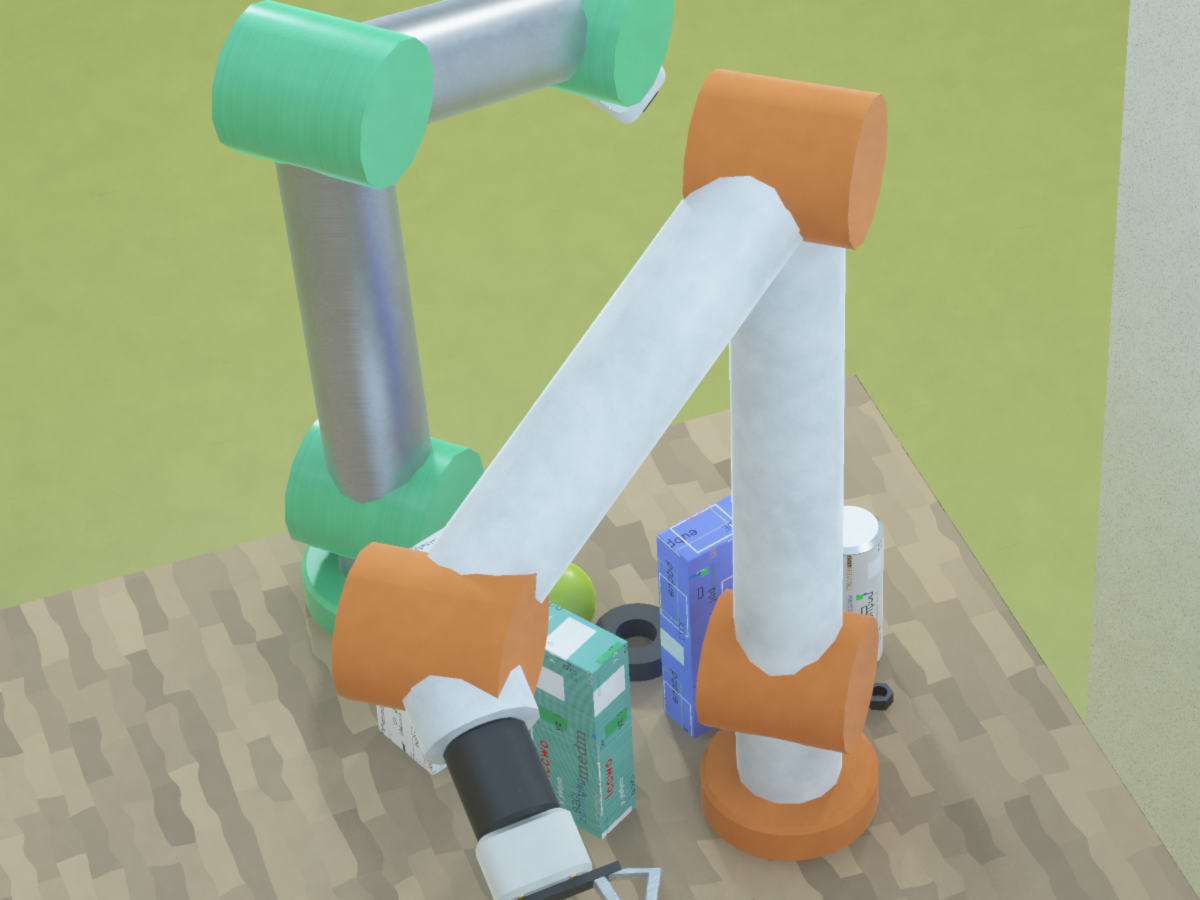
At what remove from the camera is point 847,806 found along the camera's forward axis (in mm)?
2799

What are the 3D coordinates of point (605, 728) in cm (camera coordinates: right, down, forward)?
(0.4, 20.0, 276.6)

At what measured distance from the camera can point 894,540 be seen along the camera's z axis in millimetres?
3060

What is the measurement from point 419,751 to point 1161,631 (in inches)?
31.46

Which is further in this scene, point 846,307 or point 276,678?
point 846,307

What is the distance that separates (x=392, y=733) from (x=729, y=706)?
0.304 metres

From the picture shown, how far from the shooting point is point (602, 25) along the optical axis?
9.475ft

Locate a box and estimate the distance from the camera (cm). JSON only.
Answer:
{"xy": [586, 722], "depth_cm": 275.6}

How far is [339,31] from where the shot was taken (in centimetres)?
265.4

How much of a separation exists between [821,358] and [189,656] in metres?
0.688

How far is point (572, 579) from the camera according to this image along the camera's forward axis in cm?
295.7

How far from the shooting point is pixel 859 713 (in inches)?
108.88

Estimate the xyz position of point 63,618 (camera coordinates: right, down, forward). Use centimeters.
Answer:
(-42.3, 13.3, 303.2)

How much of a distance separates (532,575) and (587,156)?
2470 millimetres

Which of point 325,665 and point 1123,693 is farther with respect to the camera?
point 1123,693

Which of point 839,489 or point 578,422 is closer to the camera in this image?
point 578,422

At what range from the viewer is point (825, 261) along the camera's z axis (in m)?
2.489

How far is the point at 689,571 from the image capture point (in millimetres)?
2789
